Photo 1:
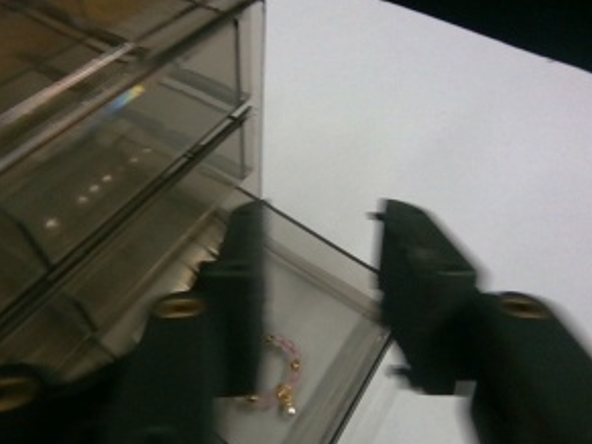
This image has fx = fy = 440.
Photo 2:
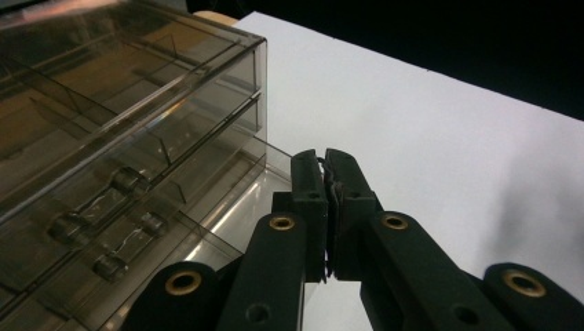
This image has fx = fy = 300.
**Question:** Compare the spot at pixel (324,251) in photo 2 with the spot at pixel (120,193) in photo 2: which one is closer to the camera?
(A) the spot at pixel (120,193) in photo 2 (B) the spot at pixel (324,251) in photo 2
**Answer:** (B) the spot at pixel (324,251) in photo 2

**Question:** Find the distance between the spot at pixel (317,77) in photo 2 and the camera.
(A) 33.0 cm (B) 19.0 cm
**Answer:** (A) 33.0 cm

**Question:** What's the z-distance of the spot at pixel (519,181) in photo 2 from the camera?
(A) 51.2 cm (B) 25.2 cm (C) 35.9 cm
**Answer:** (B) 25.2 cm

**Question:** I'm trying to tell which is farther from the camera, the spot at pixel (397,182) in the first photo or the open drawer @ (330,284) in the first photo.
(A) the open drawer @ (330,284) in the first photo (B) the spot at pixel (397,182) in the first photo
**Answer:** (B) the spot at pixel (397,182) in the first photo

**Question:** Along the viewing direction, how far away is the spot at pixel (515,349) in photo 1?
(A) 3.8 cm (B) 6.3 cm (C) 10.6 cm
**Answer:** (B) 6.3 cm

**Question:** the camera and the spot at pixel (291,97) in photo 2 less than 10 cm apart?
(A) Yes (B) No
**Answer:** (B) No

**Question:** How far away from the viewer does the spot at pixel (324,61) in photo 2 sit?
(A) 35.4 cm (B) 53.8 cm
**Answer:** (A) 35.4 cm

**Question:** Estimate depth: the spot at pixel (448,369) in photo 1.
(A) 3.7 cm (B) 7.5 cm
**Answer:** (B) 7.5 cm

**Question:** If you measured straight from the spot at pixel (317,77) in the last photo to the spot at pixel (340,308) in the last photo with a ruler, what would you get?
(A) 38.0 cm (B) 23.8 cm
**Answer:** (B) 23.8 cm

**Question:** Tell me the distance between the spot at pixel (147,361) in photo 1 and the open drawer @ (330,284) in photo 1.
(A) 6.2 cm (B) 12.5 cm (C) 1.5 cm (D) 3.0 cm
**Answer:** (B) 12.5 cm

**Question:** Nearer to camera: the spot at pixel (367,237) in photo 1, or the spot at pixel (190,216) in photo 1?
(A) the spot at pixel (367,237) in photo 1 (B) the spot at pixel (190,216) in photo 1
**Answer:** (B) the spot at pixel (190,216) in photo 1

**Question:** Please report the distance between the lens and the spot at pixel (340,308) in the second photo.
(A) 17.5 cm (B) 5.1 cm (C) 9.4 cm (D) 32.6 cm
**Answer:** (A) 17.5 cm

